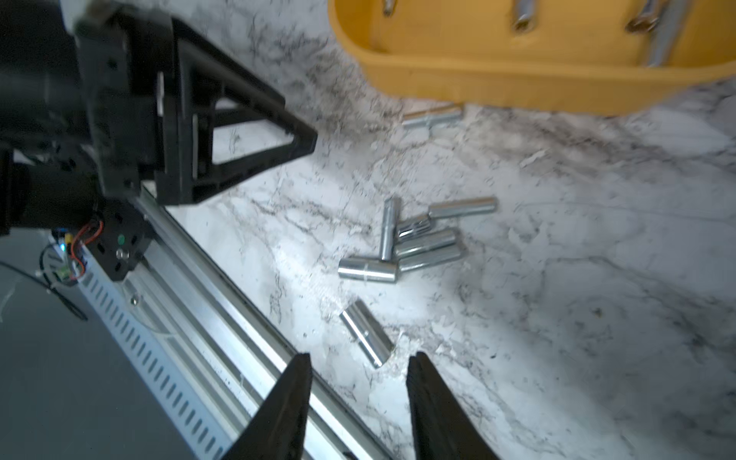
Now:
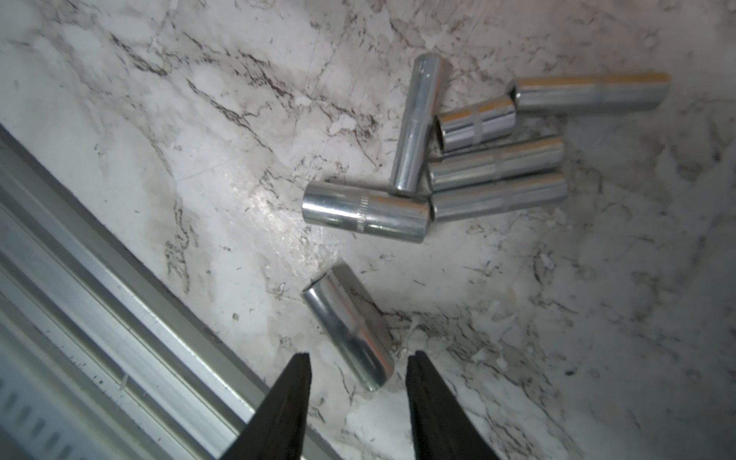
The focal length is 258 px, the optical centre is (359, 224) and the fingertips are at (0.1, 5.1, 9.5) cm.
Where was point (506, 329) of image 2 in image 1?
[451, 332]
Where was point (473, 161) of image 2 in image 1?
[415, 243]
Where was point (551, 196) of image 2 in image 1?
[453, 257]
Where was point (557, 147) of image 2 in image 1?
[451, 233]
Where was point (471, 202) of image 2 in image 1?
[416, 263]
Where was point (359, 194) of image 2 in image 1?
[364, 262]
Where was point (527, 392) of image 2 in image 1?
[471, 371]
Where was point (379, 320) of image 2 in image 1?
[382, 331]
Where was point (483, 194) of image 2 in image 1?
[421, 258]
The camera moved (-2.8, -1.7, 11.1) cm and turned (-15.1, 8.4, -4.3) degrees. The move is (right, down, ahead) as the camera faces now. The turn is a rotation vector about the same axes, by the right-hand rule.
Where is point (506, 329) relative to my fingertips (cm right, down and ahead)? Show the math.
In image 1: (451, 332)
Lens distortion: small
Corrected for the turn = (451, 332) rotated by (15.1, -8.4, 4.3) degrees = (400, 260)
Parallax in x = 400 − 506 = -106 px
Pixels from centre = 400 − 359 = 41 px
Depth = (focal length × move right − pixels from centre × move ahead) ÷ parallax = (258 × (-2.8) − 41 × 11.1) ÷ (-106) = (-722.4 − 455.1) ÷ (-106) = -1177.5 ÷ (-106) = 11.1 cm
Right of the camera ≈ 6.3 cm
Down from the camera ≈ 4.2 cm
Offset = (right, down, depth) − fingertips = (6.3, 4.2, 11.1) − (0.1, 5.1, 9.5) = (6.2, -0.9, 1.6) cm
Is that point where the fingertips would close? no
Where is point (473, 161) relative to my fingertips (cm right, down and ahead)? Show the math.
In image 1: (415, 243)
Lens distortion: small
Corrected for the turn = (415, 243) rotated by (15.1, -8.4, 4.3) degrees = (378, 177)
Parallax in x = 378 − 473 = -95 px
Pixels from centre = 378 − 359 = 19 px
Depth = (focal length × move right − pixels from centre × move ahead) ÷ parallax = (258 × (-2.8) − 19 × 11.1) ÷ (-95) = (-722.4 − 210.9) ÷ (-95) = -933.3 ÷ (-95) = 9.8 cm
Right of the camera ≈ 4.3 cm
Down from the camera ≈ -2.2 cm
Offset = (right, down, depth) − fingertips = (4.3, -2.2, 9.8) − (0.1, 5.1, 9.5) = (4.2, -7.3, 0.3) cm
Is that point where the fingertips would close? no
